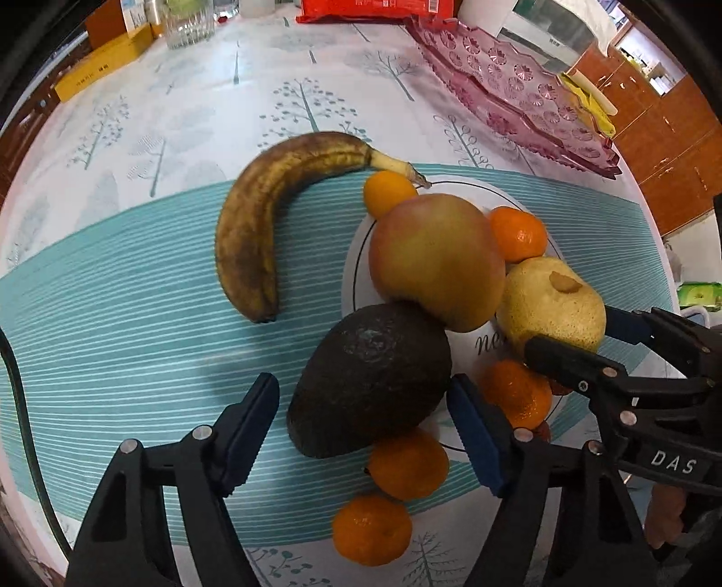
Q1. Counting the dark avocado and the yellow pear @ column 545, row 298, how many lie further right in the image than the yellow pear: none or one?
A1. none

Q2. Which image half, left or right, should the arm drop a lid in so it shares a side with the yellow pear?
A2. right

